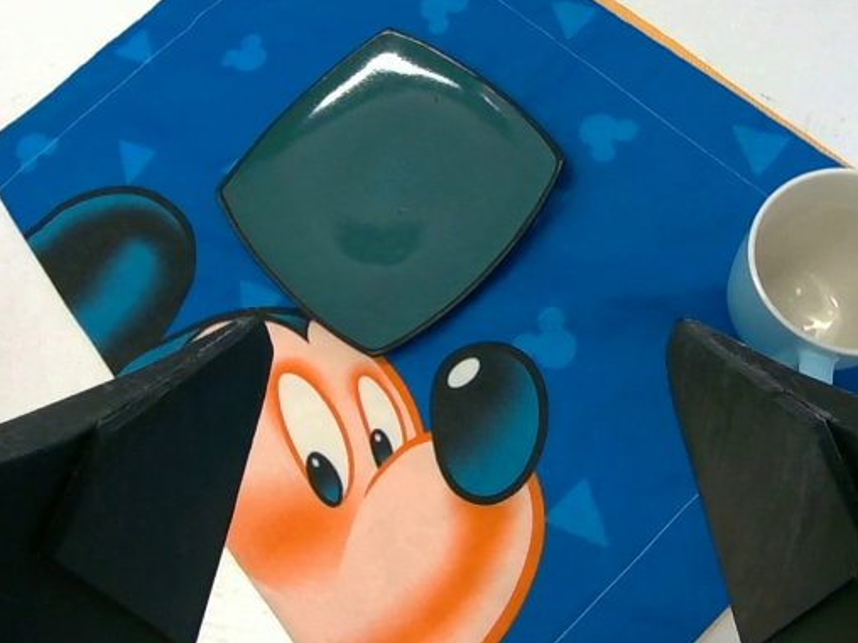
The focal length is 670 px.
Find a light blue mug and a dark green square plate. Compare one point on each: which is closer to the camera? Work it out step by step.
Light blue mug: at (850, 277), depth ≈ 34.2 cm
Dark green square plate: at (389, 186), depth ≈ 42.7 cm
Comparison: 34.2 < 42.7
Closer: light blue mug
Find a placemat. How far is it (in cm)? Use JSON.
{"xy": [673, 122], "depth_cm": 41.8}
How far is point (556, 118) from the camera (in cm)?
43.5
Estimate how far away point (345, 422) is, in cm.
39.1
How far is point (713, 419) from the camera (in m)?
0.119
